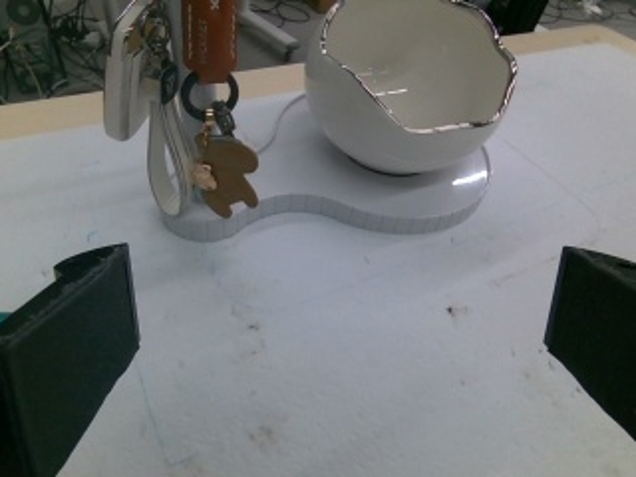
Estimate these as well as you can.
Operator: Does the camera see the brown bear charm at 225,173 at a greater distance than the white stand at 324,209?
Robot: no
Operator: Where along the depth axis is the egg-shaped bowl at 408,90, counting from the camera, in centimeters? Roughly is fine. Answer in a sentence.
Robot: From the viewpoint of this photo, the egg-shaped bowl at 408,90 is 33 cm away.
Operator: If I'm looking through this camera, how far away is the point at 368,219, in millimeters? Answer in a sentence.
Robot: The point at 368,219 appears at a camera distance of 286 mm.
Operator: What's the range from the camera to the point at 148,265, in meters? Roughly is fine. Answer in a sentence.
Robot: From the viewpoint of this photo, the point at 148,265 is 0.25 m away.
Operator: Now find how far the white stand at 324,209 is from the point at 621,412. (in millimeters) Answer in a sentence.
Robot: The direct distance between the point at 621,412 and the white stand at 324,209 works out to 223 mm.
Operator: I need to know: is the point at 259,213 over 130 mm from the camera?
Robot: yes
